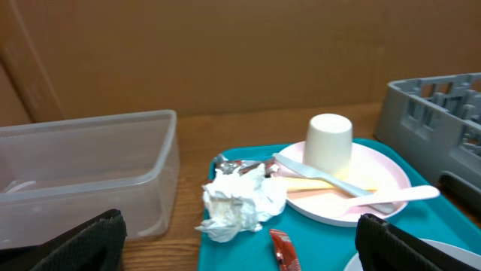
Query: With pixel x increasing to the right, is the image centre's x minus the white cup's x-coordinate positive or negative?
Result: Negative
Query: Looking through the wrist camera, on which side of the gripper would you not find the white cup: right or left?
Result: Left
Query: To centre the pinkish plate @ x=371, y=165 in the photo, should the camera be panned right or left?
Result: Right
